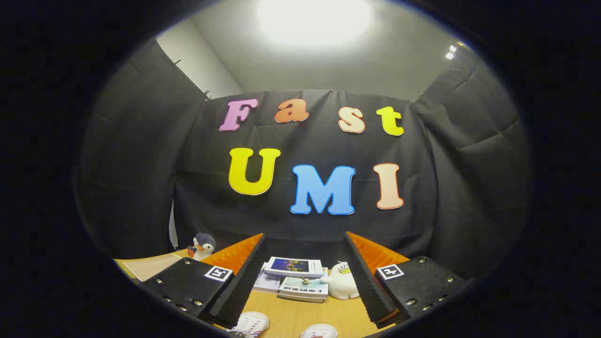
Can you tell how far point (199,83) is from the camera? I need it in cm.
~120.3 centimeters
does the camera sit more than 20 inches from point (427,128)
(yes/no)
Yes
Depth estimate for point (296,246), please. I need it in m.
~0.826 meters
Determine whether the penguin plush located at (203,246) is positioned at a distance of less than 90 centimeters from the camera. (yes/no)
Yes
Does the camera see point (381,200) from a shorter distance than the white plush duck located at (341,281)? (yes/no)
No
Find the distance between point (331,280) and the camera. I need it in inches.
~17.0 inches
